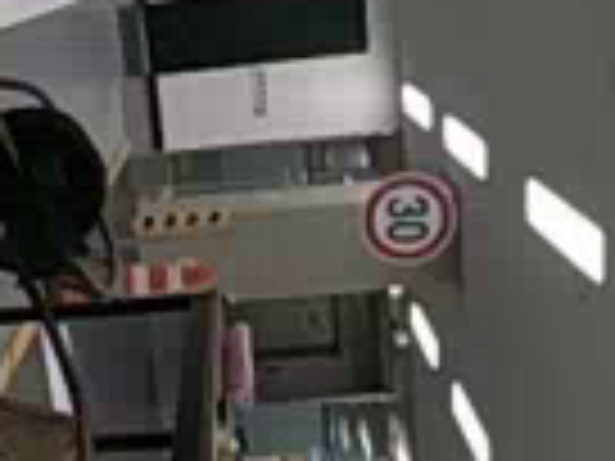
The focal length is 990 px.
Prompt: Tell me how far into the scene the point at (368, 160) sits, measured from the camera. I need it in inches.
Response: Estimated at 328.3 inches.

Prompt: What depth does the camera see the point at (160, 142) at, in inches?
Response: That's 325.0 inches.

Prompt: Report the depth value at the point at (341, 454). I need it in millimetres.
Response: Roughly 9377 millimetres from the viewpoint.

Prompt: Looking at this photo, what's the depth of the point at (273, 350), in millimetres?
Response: Somewhere near 9154 millimetres.

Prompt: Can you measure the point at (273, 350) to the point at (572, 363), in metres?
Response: Just about 4.153 metres.

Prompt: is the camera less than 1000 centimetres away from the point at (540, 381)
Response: yes

